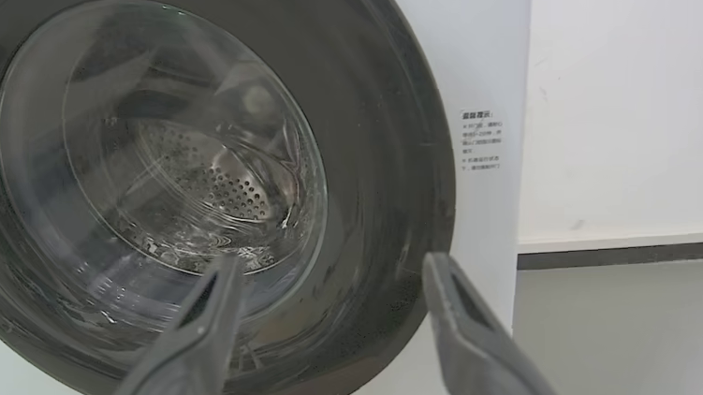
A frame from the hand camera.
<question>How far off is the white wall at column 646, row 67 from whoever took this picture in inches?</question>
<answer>34.8</answer>
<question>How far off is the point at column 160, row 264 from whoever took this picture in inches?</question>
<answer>19.2</answer>
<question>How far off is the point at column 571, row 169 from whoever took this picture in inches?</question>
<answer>38.3</answer>
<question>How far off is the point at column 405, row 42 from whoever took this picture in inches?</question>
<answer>11.9</answer>
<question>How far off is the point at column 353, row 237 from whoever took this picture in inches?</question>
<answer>14.7</answer>
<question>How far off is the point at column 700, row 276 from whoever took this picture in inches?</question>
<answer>37.9</answer>
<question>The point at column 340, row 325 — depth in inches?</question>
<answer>15.7</answer>
